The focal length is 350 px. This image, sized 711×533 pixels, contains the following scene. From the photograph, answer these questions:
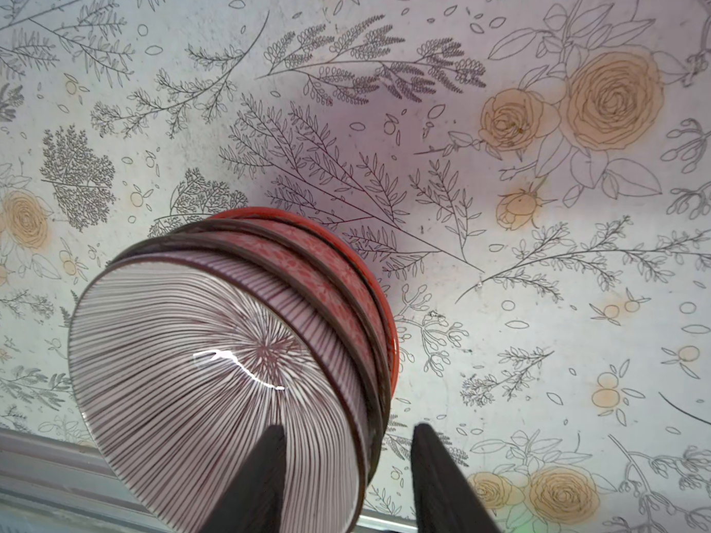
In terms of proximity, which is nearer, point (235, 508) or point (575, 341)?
point (235, 508)

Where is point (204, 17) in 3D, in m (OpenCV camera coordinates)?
(-0.080, -0.124, 0.177)

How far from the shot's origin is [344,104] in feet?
0.57

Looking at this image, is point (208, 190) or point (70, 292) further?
point (70, 292)

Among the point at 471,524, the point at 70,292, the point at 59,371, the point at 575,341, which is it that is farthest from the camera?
the point at 59,371

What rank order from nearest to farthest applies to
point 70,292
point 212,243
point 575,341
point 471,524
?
point 471,524 < point 212,243 < point 575,341 < point 70,292

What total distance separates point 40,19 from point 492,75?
10.21 inches

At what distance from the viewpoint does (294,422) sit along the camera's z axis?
0.17 metres

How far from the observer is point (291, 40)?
171 mm

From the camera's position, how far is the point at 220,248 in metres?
0.10

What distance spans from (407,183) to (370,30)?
0.234 ft

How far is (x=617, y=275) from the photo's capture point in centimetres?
17.2

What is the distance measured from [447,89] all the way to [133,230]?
208mm

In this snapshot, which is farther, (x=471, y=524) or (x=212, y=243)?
(x=212, y=243)

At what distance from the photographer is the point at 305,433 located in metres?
0.16

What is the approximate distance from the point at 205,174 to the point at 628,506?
302 millimetres

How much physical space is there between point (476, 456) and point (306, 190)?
0.592 feet

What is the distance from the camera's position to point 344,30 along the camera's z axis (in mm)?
165

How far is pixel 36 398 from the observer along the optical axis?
0.29 m

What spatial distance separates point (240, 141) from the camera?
19.2cm

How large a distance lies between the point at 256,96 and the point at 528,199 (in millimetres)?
150

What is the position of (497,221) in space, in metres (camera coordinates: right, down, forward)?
(0.072, -0.022, 0.177)

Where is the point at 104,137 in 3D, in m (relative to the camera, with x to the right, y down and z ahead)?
(-0.156, -0.075, 0.209)
